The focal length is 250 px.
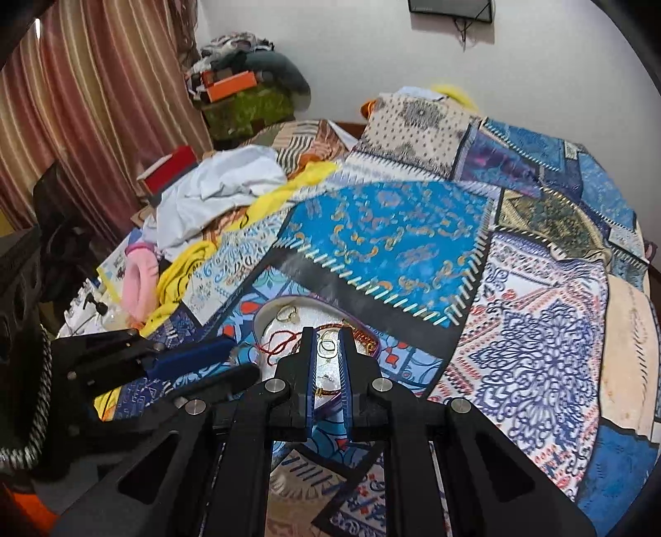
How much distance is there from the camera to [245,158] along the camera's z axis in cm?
82.0

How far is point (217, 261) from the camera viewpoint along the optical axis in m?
0.321

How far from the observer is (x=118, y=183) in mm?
1139

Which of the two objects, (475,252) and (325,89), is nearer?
(475,252)

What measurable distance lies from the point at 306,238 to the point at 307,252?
1.6cm

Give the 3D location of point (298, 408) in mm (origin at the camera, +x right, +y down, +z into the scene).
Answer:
(-8, 42, 72)

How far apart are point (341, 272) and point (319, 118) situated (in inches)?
64.38

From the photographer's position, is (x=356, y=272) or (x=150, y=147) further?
(x=150, y=147)

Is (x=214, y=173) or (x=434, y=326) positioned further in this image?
(x=214, y=173)

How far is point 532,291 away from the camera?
7.38 inches

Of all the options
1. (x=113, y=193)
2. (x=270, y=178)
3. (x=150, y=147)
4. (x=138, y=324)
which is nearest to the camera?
(x=138, y=324)

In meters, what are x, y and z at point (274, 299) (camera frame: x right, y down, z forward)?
(-0.040, 0.021, 0.209)

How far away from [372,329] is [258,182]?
605 millimetres

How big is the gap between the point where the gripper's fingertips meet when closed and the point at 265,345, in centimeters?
8.2

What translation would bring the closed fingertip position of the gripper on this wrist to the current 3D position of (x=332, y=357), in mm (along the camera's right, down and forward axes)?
(7, 26, 53)

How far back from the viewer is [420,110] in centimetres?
45.3

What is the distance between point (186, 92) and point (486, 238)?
6.086 ft

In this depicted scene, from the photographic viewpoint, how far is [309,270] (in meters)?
0.251

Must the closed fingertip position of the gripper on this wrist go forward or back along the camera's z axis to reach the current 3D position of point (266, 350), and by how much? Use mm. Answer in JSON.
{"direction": "forward", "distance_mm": 59}

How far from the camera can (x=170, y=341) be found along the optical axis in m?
0.268

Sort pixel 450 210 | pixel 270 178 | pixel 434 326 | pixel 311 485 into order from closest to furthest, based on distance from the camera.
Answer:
1. pixel 311 485
2. pixel 434 326
3. pixel 450 210
4. pixel 270 178

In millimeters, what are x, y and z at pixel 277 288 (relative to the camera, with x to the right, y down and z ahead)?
(-44, 15, 246)

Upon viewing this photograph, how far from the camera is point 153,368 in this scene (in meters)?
0.112

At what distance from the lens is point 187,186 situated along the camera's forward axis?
0.693 metres

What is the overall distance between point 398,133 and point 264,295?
1.483ft

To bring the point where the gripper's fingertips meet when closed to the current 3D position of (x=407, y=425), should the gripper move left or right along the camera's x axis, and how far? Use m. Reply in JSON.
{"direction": "right", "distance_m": 0.022}
